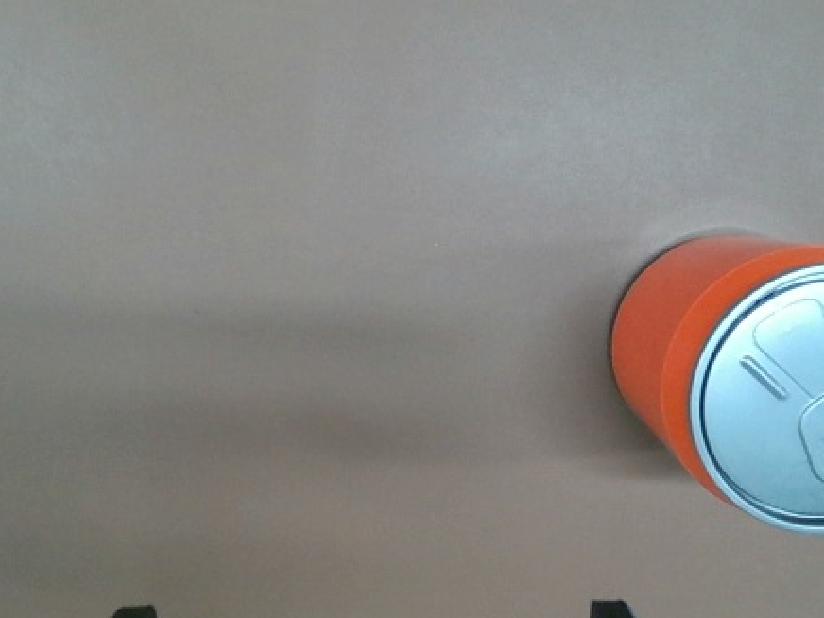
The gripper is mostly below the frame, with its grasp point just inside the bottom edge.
Query: How far is the can at pixel <804, 377> from the end of the gripper fingers? A rough figure will do.
Result: 35 cm
